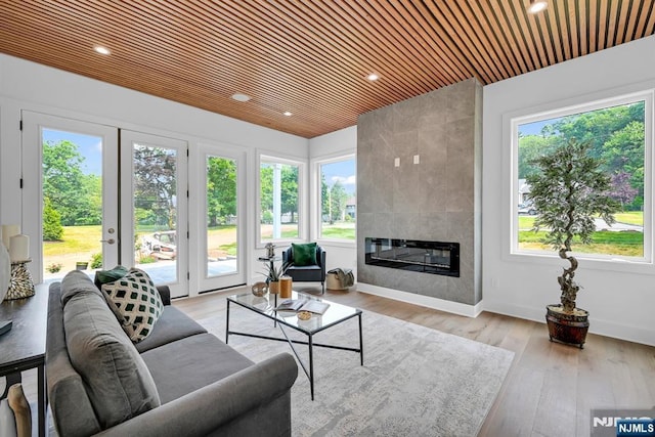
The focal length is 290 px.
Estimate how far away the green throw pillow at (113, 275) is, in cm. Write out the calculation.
Endpoints: (94, 282), (125, 267)
Physical span ≈ 25.3 cm
Apparent span = √((125 − 94)² + (282 − 267)²) = 34 px
Distance from the camera = focal length × physical span ÷ apparent span = 290 × 25.3 ÷ 34 = 215.8 cm
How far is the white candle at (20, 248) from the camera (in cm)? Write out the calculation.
Endpoints: (19, 234), (19, 262)
Physical span ≈ 18.8 cm
Apparent span = 262 − 234 = 28 px
Distance from the camera = focal length × physical span ÷ apparent span = 290 × 18.8 ÷ 28 = 194.7 cm
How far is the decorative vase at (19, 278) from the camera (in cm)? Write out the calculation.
Endpoints: (19, 262), (19, 299)
Physical span ≈ 24.9 cm
Apparent span = 299 − 262 = 37 px
Distance from the camera = focal length × physical span ÷ apparent span = 290 × 24.9 ÷ 37 = 195.2 cm
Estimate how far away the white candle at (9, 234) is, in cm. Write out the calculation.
Endpoints: (8, 224), (8, 250)
Physical span ≈ 17.5 cm
Apparent span = 250 − 224 = 26 px
Distance from the camera = focal length × physical span ÷ apparent span = 290 × 17.5 ÷ 26 = 195.2 cm
